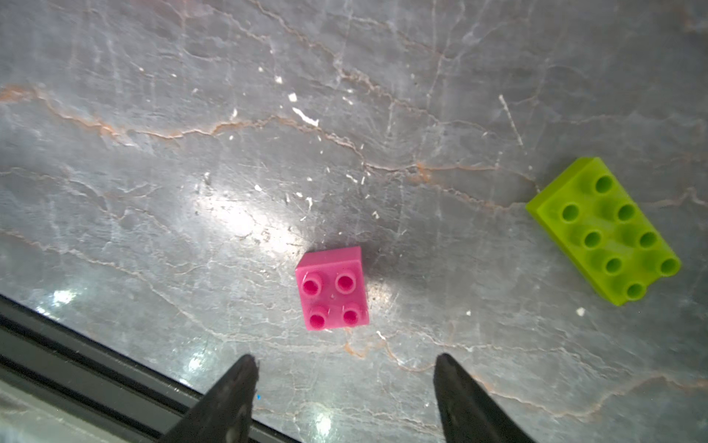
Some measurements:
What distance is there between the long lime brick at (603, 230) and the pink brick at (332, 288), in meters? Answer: 0.124 meters
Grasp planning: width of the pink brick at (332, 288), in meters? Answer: 0.031 meters
